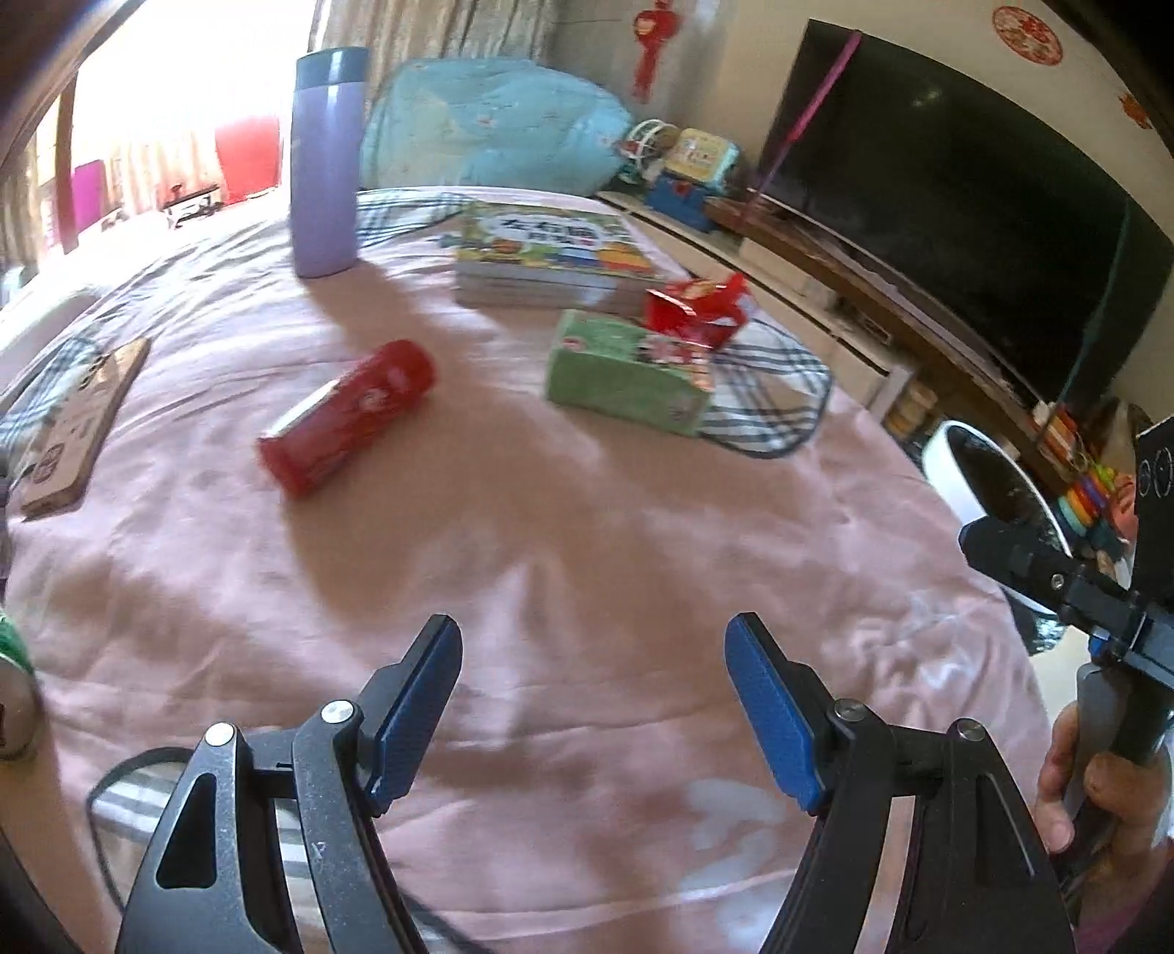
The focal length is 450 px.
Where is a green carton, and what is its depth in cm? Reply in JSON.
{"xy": [624, 375], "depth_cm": 21.5}
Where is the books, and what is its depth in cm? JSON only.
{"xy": [551, 257], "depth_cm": 30.0}
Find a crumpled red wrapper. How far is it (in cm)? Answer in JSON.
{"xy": [698, 309], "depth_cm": 26.0}
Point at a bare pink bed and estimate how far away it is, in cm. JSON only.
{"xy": [602, 558], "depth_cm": 17.6}
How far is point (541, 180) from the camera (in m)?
1.227
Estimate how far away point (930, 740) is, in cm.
6.3
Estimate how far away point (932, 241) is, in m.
0.785
